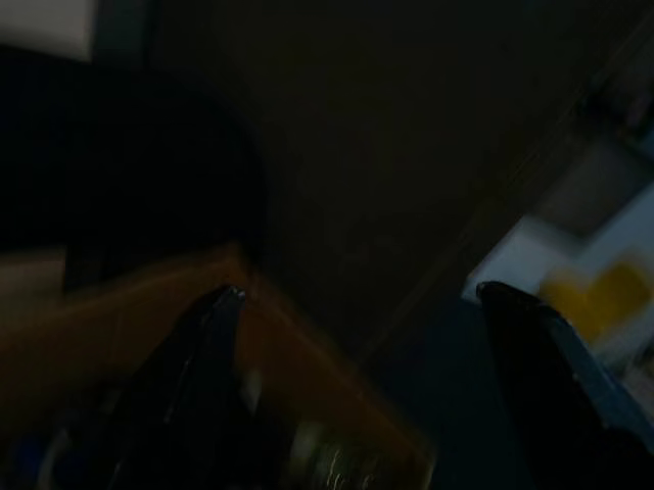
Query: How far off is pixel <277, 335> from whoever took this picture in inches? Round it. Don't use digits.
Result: Eighteen inches
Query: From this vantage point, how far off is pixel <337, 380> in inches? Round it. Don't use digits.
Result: Sixteen inches
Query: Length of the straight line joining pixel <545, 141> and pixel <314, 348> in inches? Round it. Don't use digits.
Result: Fourteen inches
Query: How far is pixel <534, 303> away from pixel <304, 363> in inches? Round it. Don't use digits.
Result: Fifteen inches
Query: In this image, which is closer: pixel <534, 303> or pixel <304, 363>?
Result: Pixel <534, 303>
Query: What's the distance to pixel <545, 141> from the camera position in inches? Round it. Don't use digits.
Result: Nineteen inches
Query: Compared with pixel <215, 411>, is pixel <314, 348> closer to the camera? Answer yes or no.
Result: No
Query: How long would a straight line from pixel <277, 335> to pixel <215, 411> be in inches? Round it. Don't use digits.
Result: Fifteen inches
